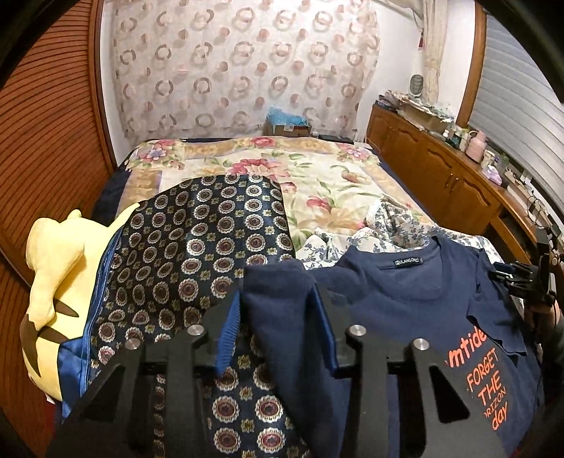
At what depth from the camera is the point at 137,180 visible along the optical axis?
733 millimetres

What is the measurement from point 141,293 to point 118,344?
43 mm

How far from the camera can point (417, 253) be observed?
279mm

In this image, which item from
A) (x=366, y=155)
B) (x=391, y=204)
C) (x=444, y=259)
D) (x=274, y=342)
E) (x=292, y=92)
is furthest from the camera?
(x=292, y=92)

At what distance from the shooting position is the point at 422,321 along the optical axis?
204 mm

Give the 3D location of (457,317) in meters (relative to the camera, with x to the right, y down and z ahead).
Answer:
(0.243, 0.107, 0.206)

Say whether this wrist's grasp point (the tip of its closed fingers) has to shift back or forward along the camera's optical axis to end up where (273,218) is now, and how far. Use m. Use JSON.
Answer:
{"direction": "forward", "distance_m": 0.044}

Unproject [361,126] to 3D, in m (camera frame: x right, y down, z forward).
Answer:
(0.812, -1.080, 1.805)

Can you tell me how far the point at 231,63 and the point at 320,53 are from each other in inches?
28.20

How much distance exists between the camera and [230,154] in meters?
0.996

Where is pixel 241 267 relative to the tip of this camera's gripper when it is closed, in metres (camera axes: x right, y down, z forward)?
(-0.023, -0.016, 0.013)

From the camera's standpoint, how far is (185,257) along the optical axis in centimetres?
14.7

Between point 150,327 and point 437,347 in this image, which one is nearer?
point 150,327

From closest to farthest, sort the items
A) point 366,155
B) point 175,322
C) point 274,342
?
point 274,342 < point 175,322 < point 366,155

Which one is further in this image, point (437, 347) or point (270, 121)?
point (270, 121)

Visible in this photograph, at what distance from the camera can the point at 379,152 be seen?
5.783 ft

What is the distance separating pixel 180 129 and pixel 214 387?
1898mm

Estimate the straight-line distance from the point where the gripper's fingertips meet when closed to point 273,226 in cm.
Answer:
5.8

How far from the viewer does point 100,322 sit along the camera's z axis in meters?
0.113

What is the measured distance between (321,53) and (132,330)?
1980 millimetres

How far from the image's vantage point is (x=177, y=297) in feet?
0.422

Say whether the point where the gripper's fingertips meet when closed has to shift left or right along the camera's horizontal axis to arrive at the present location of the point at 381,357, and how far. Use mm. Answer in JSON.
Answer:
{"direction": "right", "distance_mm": 34}

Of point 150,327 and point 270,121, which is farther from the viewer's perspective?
point 270,121

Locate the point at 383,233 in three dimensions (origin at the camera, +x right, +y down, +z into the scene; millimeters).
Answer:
(336, -17, 639)

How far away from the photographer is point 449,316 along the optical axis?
20.8cm

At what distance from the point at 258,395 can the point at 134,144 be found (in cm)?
206.9

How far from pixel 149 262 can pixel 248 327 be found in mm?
98
